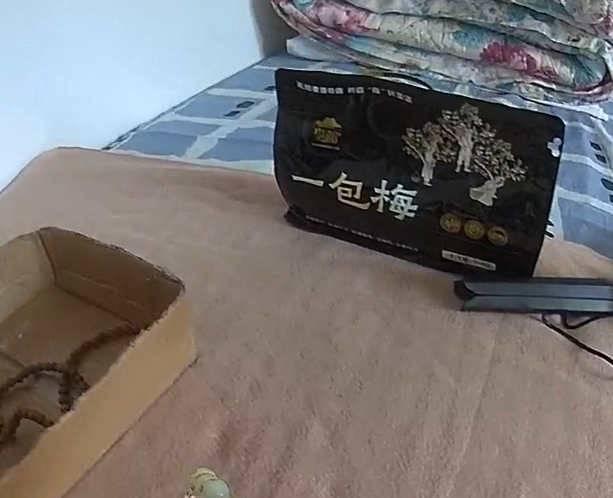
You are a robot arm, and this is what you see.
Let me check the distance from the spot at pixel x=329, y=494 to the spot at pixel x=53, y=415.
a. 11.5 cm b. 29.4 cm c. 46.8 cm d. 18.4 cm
d
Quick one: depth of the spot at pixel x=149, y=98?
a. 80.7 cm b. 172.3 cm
a
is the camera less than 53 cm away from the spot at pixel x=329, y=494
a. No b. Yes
b
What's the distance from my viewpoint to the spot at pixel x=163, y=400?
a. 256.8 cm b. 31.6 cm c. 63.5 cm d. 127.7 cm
b
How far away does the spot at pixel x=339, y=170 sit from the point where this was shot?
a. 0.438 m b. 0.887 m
a
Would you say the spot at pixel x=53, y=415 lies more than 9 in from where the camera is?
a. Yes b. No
a
